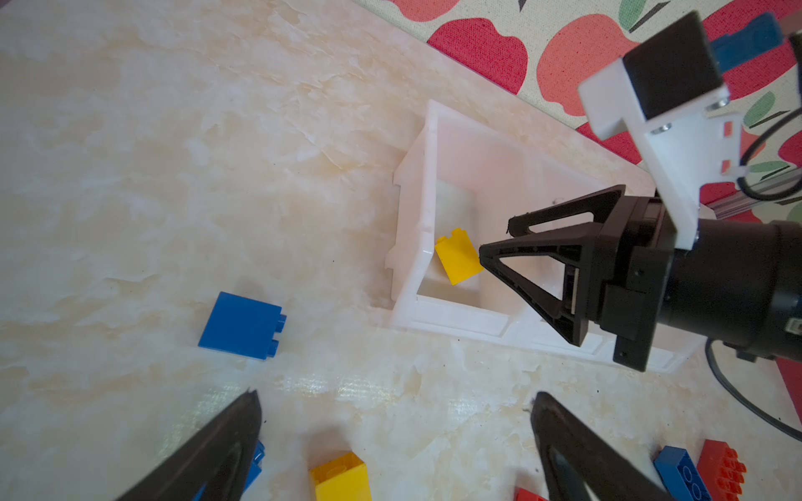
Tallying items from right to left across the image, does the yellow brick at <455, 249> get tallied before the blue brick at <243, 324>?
yes

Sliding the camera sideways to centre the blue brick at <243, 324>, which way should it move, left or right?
left

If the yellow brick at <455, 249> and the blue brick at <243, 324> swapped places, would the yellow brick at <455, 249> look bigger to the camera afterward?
yes

